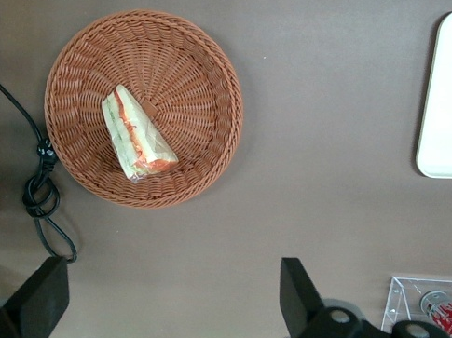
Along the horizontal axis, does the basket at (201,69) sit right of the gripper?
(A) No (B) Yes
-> B
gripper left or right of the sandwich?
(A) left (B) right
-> B
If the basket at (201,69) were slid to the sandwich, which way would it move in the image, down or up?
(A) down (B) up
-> A
